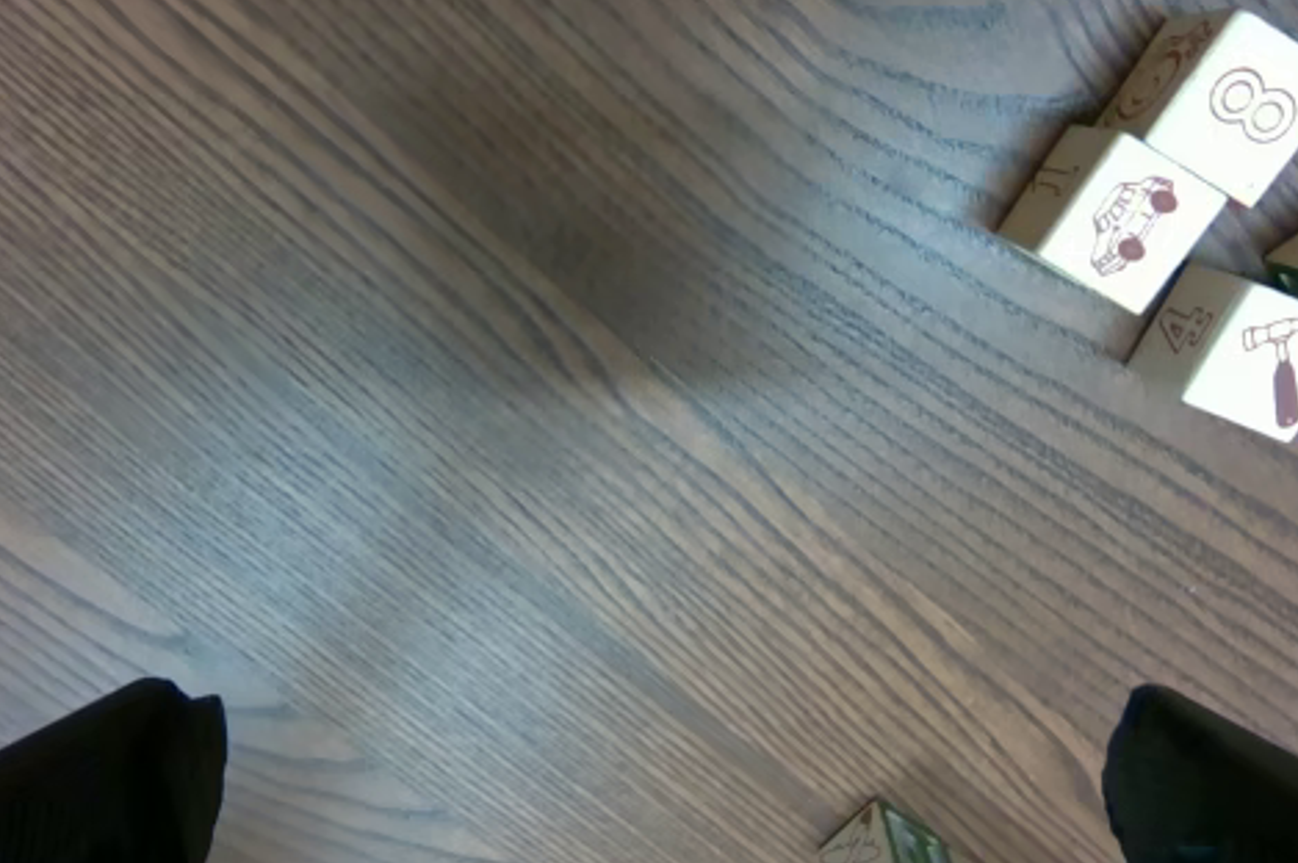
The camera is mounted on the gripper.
[request] width of the numbered cube at x=1230, y=92?
A. 0.010 metres B. 0.019 metres C. 0.005 metres D. 0.037 metres
[reply] D
[request] Estimate depth: the numbered cube at x=1230, y=92.
A. 0.087 metres B. 0.127 metres C. 0.271 metres D. 0.185 metres
[reply] D
